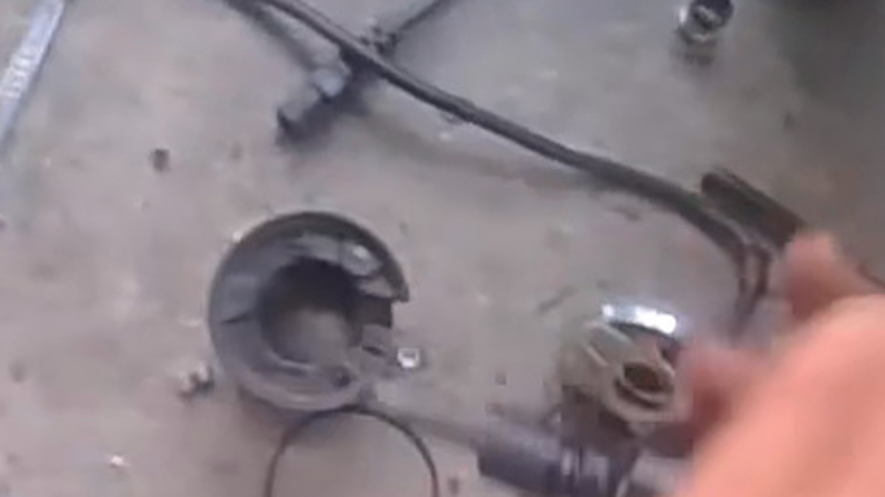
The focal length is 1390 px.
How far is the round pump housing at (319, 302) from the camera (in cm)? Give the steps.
Opposite edges: (307, 210), (307, 417)
Actual span ≈ 8.3 cm
Span in the image = 417 − 210 = 207 px
Depth = focal length × actual span / span in the image = 1390 × 8.3 / 207 = 55.7 cm
